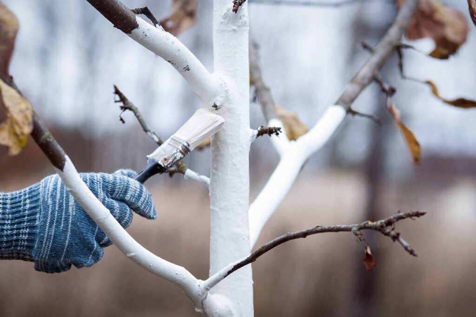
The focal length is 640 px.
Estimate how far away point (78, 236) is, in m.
0.661
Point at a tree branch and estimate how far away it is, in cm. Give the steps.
Pixel: (353, 228)
Edges: (204, 283), (425, 213)
Span in the image = √((425 - 204)² + (283 - 213)²) = 232 px
Actual span ≈ 21.1 cm
Depth = focal length × actual span / span in the image = 640 × 21.1 / 232 = 58.2 cm
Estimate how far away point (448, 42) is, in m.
0.986
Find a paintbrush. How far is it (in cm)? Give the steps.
Pixel: (181, 142)
Edges: (136, 180), (215, 114)
Span in the image = √((215 - 136)² + (180 - 114)²) = 103 px
Actual span ≈ 10.7 cm
Depth = focal length × actual span / span in the image = 640 × 10.7 / 103 = 66.5 cm
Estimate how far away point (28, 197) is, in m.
0.695
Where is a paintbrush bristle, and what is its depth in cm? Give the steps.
Pixel: (200, 127)
Edges: (180, 138), (219, 115)
Span in the image = √((219 - 180)² + (138 - 115)²) = 45 px
Actual span ≈ 4.8 cm
Depth = focal length × actual span / span in the image = 640 × 4.8 / 45 = 68.3 cm
